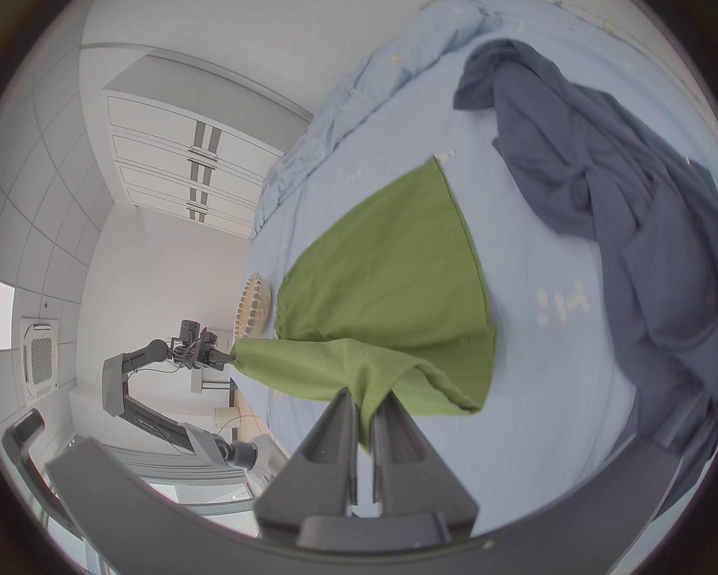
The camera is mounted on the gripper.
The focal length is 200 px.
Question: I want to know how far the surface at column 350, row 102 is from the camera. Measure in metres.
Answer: 0.460 meters

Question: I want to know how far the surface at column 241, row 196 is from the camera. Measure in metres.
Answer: 1.572 meters

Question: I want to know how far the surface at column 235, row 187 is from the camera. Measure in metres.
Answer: 1.445 meters

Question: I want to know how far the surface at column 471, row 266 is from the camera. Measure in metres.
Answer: 0.189 meters

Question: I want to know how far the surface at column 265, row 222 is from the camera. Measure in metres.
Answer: 1.095 meters

